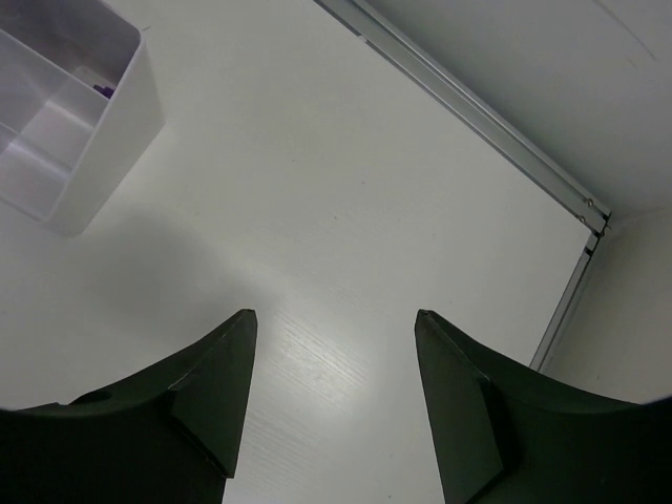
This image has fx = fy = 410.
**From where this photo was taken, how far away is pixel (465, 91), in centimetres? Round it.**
50

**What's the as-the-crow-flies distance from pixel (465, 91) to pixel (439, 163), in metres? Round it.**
0.10

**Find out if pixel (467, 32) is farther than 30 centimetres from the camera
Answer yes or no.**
Yes.

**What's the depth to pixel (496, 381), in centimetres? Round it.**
8

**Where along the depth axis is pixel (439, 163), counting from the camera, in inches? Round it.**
19

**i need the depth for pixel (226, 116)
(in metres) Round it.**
0.42

